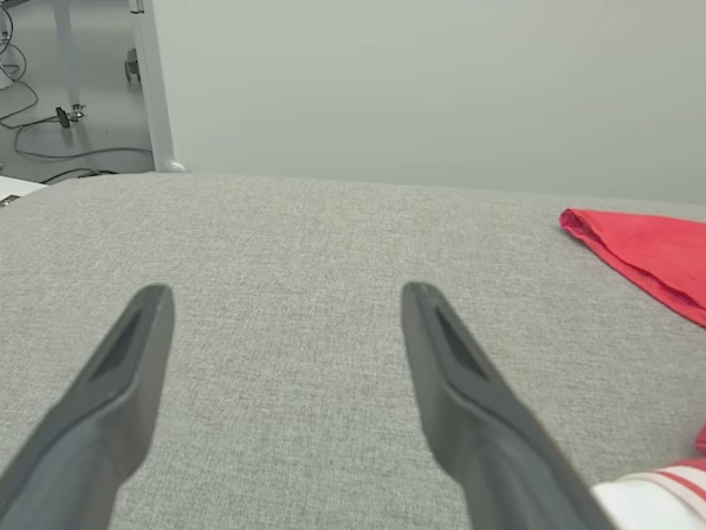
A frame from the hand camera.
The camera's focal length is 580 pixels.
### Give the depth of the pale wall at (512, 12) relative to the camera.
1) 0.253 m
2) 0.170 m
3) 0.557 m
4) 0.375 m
3

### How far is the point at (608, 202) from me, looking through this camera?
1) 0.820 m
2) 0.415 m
2

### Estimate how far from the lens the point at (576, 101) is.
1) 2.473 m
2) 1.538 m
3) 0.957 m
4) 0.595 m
4

